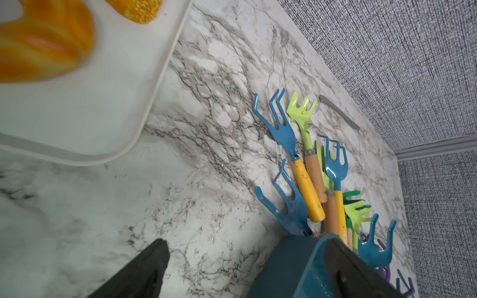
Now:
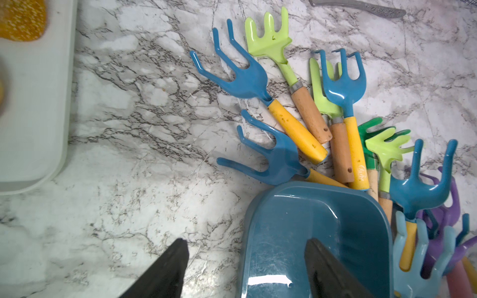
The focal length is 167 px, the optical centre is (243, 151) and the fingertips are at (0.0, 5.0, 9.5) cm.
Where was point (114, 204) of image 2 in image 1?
[161, 208]
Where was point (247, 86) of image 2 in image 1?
[284, 137]
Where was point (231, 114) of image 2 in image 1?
[270, 154]
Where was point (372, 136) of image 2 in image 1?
[348, 203]
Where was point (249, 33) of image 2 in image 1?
[292, 102]
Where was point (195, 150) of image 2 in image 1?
[242, 176]
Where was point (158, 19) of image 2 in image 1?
[235, 60]
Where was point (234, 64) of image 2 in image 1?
[277, 118]
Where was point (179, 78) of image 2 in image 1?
[241, 110]
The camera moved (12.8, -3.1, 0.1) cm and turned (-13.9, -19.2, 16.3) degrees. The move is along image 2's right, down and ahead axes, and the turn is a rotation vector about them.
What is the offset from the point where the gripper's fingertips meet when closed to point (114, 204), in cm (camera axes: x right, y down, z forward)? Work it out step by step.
Same point in image 1: (161, 208)
Lens distortion: small
Corrected for the turn = (161, 208) rotated by (13.9, 19.2, -16.3) degrees = (236, 173)
Shift in x = 236 - 114 = 122 px
Pixels from centre = 236 - 243 = -7 px
Depth = (focal length * move right - pixels from centre * move ahead) / shift = (167 * 12.8 - (-7) * 0.1) / 122 = (2137.6 - (-0.7)) / 122 = 2138.3 / 122 = 17.5 cm
Right of the camera: about -13.6 cm
Down from the camera: about 5.1 cm
From the fingertips = (right, down, depth) - fingertips = (-13.6, 5.1, 17.5) - (0.0, 5.0, 9.5) = (-13.6, 0.1, 8.0) cm
Between the fingers? no
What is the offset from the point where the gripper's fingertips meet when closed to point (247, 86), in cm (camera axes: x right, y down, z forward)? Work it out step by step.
Same point in image 1: (284, 137)
Lens distortion: small
Corrected for the turn = (284, 137) rotated by (13.9, 19.2, -16.3) degrees = (342, 66)
Shift in x = 342 - 247 = 95 px
Pixels from centre = 342 - 243 = 99 px
Depth = (focal length * move right - pixels from centre * move ahead) / shift = (167 * 12.8 - 99 * 0.1) / 95 = (2137.6 - 9.9) / 95 = 2127.7 / 95 = 22.4 cm
Right of the camera: about 0.5 cm
Down from the camera: about -8.3 cm
From the fingertips = (right, down, depth) - fingertips = (0.5, -8.3, 22.4) - (0.0, 5.0, 9.5) = (0.5, -13.3, 12.9) cm
Between the fingers? no
